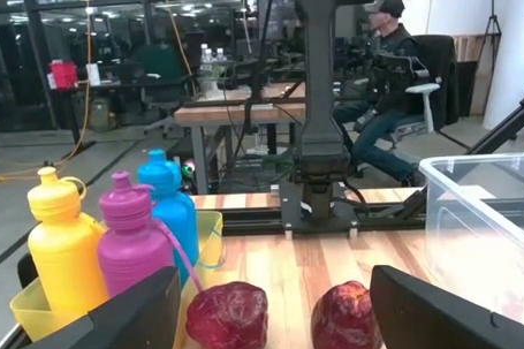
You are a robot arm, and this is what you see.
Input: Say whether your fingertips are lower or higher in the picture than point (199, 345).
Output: higher
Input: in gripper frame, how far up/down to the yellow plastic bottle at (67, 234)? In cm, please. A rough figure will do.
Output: 10 down
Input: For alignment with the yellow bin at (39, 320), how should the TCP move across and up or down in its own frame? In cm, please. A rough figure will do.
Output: 23 left, 19 down
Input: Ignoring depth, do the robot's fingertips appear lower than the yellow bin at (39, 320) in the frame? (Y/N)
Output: N
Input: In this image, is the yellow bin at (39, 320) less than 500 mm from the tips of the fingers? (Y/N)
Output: Y
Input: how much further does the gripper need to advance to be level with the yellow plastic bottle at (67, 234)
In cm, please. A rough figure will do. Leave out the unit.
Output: 25
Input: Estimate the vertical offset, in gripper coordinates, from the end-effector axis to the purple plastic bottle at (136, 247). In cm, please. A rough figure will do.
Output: 10 down
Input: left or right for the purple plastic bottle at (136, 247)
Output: left
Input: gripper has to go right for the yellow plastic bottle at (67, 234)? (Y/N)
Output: N
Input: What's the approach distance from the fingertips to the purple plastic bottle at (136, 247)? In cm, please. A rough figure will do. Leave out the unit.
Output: 22
